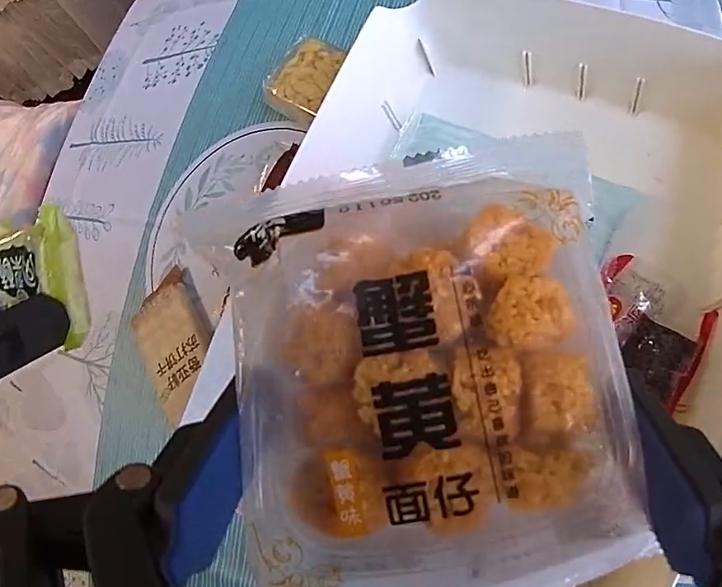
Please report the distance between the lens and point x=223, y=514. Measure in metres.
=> ~0.092 m
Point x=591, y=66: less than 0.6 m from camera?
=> Yes
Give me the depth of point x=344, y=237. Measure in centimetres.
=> ~11.5 cm
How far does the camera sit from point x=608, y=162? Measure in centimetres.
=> ~28.8 cm
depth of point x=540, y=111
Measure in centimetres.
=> ~31.1 cm
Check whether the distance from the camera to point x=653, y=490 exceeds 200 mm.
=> No
